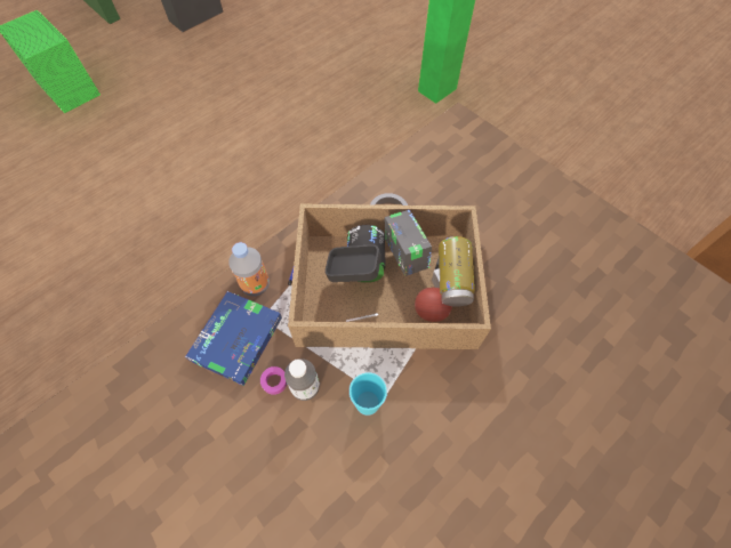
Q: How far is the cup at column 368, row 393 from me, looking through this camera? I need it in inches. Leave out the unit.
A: 37.8
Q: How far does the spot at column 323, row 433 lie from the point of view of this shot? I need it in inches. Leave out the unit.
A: 36.4
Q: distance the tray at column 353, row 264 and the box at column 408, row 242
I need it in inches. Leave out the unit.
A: 5.1
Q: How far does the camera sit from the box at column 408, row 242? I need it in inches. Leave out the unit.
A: 38.4
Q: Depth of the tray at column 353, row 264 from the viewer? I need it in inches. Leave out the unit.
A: 39.5
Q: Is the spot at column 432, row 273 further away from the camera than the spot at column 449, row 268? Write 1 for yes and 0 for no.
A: 1
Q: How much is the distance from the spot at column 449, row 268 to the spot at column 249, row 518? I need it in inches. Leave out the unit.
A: 24.1
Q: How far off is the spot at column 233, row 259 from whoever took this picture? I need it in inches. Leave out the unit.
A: 38.2
